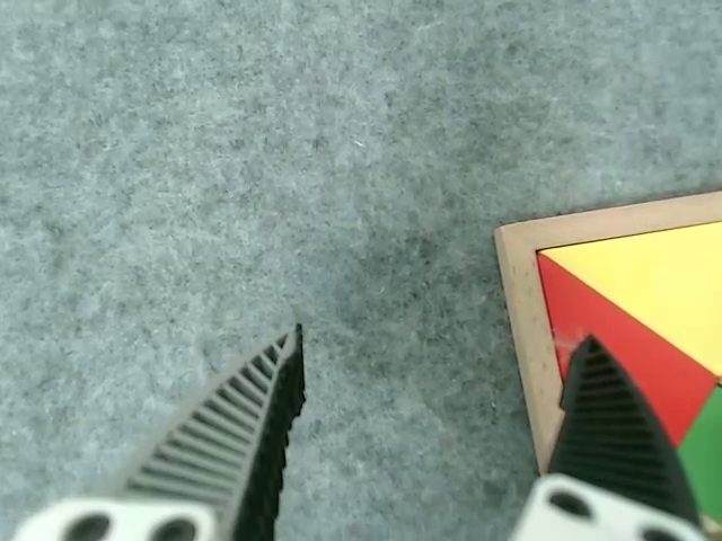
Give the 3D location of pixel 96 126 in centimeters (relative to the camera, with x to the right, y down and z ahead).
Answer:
(-8.4, -4.6, 17.1)

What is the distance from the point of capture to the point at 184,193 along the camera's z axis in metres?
0.168

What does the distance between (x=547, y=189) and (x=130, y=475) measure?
0.143 meters

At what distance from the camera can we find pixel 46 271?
0.542 feet

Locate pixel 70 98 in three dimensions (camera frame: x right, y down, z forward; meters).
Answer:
(-0.093, -0.055, 0.171)

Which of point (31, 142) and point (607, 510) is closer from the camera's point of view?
point (607, 510)

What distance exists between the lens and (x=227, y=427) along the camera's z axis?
0.089 m

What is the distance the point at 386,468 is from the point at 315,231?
0.254ft

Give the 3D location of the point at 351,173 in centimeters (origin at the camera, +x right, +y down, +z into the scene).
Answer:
(0.0, -3.0, 16.8)

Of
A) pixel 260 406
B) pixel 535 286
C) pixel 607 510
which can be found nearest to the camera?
pixel 607 510

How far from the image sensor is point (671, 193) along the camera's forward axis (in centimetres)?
16.6

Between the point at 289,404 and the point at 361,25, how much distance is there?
12.9 cm

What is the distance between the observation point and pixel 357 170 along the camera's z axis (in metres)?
0.169

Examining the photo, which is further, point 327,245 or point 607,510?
point 327,245

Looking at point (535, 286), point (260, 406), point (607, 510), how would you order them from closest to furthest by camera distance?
point (607, 510), point (260, 406), point (535, 286)

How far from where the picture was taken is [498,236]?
159 millimetres

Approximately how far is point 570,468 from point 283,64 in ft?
0.479

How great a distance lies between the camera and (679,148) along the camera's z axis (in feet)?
0.548

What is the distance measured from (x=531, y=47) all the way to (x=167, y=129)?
0.124 m

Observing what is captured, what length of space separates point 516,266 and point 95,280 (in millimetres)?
132

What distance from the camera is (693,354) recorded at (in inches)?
5.79

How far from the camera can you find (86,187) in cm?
16.9

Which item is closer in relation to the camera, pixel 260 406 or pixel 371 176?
pixel 260 406
